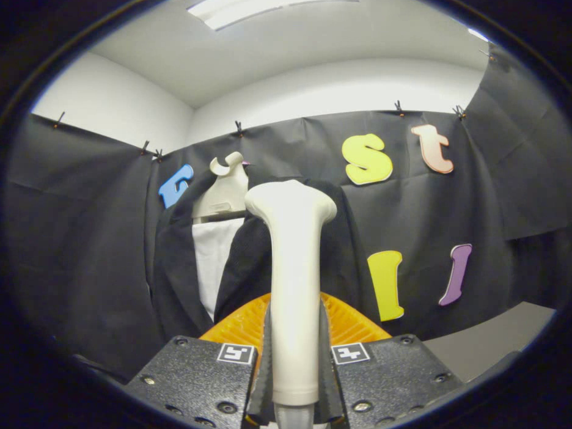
Need the farther of the white shirt near (212, 255) and the garment steamer near (293, 285) from the camera.
(1) the white shirt
(2) the garment steamer
Answer:
1
So how far away from us is the dark jacket near (176, 261) in this picture?
(1) 1103mm
(2) 2136mm
(3) 294mm
(4) 569mm
Answer:
3
How much distance separates the camera from the surface at (395, 102)?
(1) 764mm
(2) 3431mm
(3) 2080mm
(4) 1260mm
Answer:
1
Estimate the distance from the camera to the surface at (195, 87).
(1) 844mm
(2) 480mm
(3) 1487mm
(4) 272mm
Answer:
3
Distance of the surface at (228, 321) from the lens?
(1) 93mm
(2) 60mm
(3) 39mm
Answer:
1
